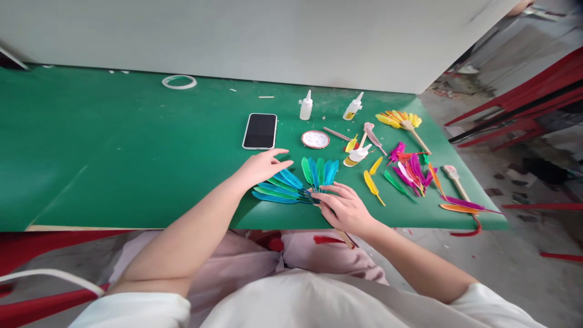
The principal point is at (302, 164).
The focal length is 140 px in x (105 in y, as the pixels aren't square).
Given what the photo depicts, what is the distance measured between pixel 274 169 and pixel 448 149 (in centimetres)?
49.5

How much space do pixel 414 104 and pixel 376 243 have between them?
2.002ft

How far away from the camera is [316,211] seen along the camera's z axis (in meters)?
0.289

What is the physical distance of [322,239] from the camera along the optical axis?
0.311m

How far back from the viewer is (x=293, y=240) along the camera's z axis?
32.5 centimetres

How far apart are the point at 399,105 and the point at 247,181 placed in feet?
1.968

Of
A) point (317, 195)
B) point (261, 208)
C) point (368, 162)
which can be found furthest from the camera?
point (368, 162)

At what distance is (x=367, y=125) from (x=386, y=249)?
39.2cm

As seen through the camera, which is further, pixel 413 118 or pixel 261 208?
pixel 413 118

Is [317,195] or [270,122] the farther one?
[270,122]

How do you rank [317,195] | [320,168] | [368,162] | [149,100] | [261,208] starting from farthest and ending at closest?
[149,100] → [368,162] → [320,168] → [261,208] → [317,195]

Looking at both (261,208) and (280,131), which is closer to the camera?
(261,208)

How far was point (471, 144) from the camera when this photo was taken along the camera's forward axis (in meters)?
1.382

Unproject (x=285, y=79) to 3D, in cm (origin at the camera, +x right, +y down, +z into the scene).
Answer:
(-6.1, -40.4, 51.2)

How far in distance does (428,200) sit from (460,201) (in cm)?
7.7

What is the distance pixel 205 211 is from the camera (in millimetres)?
198

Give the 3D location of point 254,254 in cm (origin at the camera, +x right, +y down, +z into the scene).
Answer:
(-11.2, 27.8, 33.3)

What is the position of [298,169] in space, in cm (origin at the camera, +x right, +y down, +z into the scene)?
(-1.0, 1.4, 33.2)

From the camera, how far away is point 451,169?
14.58 inches

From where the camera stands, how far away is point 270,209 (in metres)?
0.276

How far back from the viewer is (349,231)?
23.6 centimetres

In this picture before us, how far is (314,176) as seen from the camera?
313mm

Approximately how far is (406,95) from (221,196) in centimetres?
74.9
